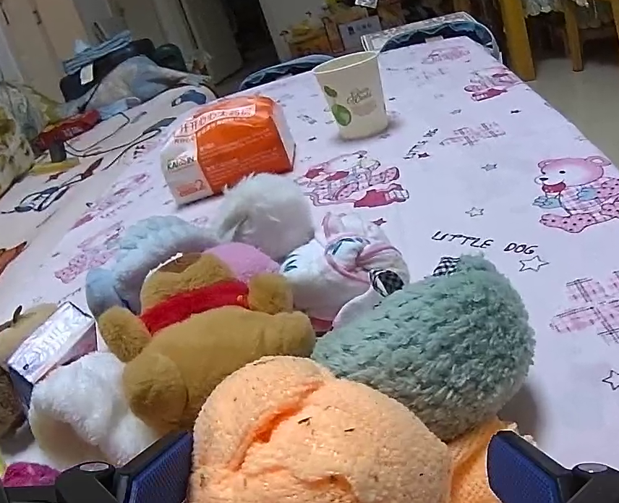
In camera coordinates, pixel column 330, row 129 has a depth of 57cm.
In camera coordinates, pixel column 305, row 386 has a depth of 12cm.
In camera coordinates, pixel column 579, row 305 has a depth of 22cm.
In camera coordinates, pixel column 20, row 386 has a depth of 22cm.
